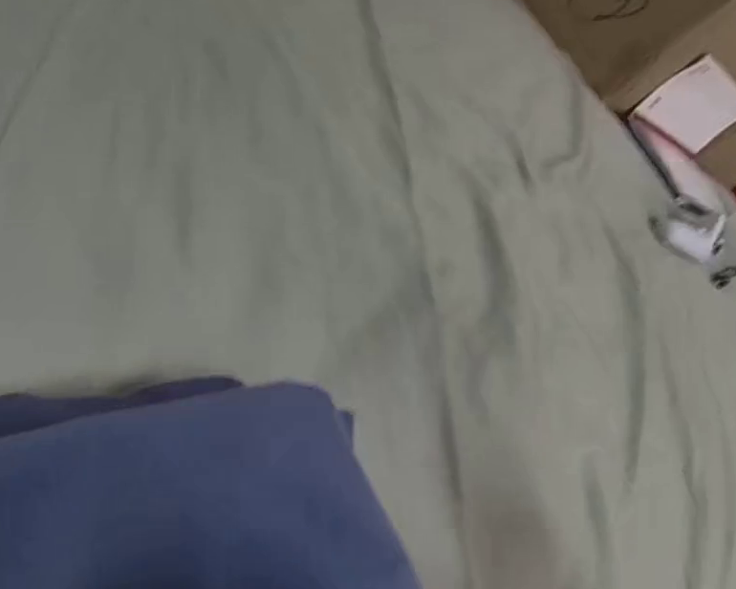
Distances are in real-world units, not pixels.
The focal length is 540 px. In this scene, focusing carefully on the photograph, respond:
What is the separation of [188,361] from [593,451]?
22.5 cm

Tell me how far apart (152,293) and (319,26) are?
0.28 metres

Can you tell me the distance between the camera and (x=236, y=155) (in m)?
0.27

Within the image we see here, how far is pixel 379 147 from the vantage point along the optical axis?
0.34 meters

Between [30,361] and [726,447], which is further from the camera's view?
[726,447]

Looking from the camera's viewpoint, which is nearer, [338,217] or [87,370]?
[87,370]

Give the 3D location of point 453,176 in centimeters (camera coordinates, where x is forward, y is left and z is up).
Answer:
(35.9, -5.4, 8.0)

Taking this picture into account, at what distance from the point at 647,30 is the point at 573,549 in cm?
69.3

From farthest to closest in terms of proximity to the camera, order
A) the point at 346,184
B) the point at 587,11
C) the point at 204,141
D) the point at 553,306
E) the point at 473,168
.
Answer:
the point at 587,11, the point at 473,168, the point at 553,306, the point at 346,184, the point at 204,141

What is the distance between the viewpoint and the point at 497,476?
23.9cm

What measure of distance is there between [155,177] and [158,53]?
0.11 m

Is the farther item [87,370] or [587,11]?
[587,11]

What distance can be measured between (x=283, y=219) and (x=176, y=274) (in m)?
0.06

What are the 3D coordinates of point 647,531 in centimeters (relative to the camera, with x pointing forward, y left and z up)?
(27.6, -17.0, -13.5)

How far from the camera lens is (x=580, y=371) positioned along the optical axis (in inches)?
12.54

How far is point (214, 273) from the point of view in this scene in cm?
22.8

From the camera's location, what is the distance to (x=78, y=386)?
0.573ft

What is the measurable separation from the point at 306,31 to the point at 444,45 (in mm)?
160

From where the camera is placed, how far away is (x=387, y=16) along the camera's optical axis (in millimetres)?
465

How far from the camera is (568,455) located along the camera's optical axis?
273 mm

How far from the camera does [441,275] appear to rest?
0.972 ft

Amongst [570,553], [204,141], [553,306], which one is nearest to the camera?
[570,553]

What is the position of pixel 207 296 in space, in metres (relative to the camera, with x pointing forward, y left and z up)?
(0.220, 0.065, 0.001)
